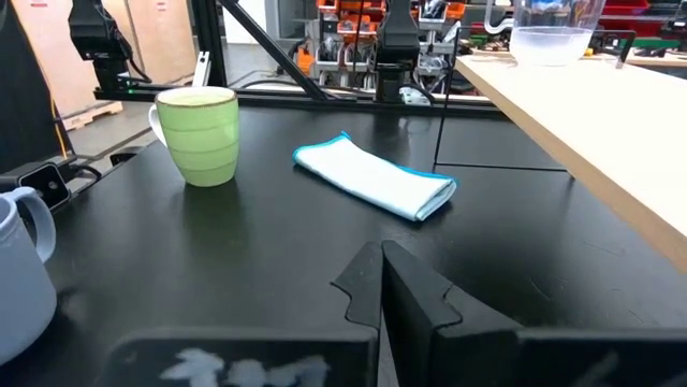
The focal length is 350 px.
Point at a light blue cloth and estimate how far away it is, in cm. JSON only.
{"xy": [406, 191], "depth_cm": 41.9}
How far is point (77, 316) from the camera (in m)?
0.266
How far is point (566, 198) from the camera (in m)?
0.427
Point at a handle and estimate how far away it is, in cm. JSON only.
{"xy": [25, 194], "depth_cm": 24.9}
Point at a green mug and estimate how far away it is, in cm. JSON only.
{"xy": [194, 112], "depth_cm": 37.7}
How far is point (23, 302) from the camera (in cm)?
21.8
